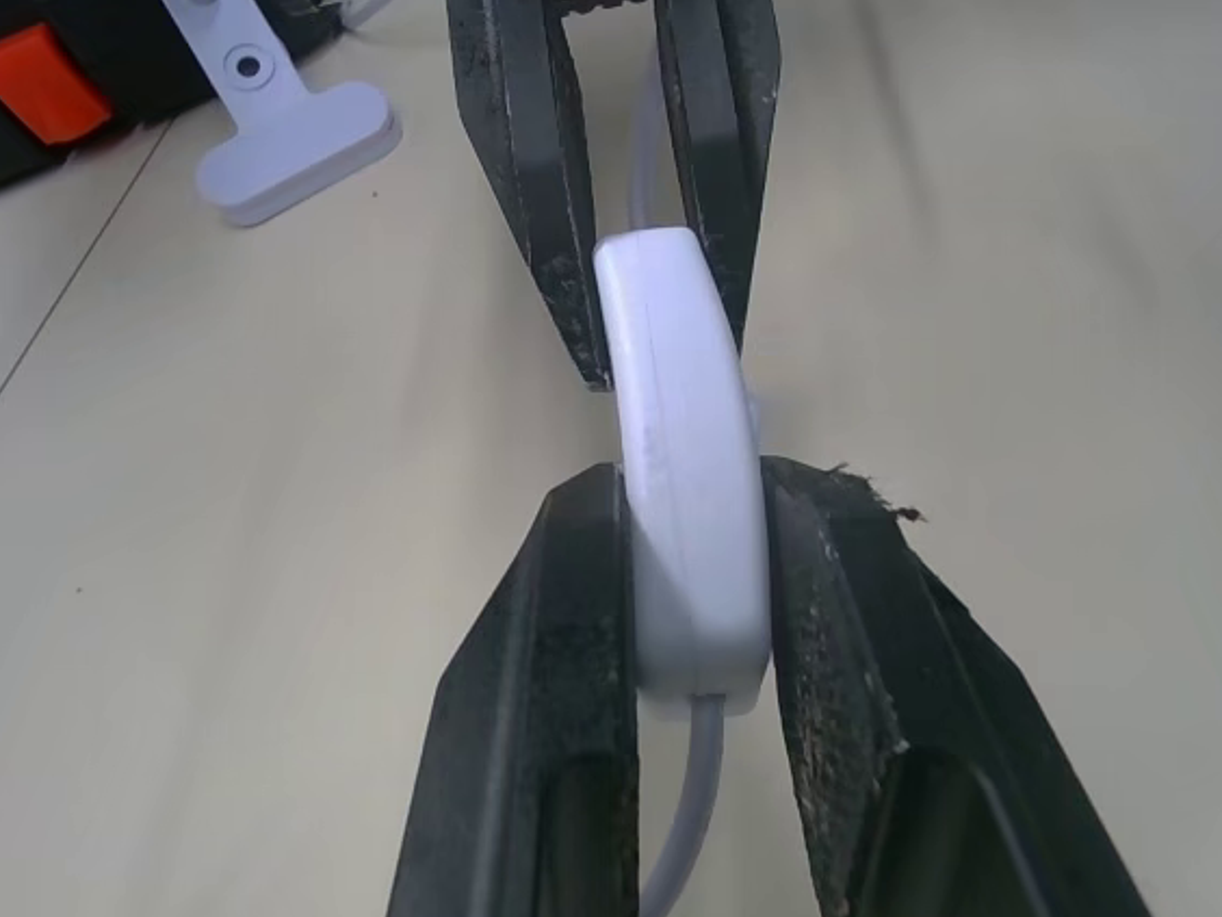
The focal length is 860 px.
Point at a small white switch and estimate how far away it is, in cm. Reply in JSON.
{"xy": [677, 471], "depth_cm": 8.3}
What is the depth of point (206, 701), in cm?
19.1
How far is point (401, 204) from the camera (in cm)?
28.0
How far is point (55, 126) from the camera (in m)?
0.327
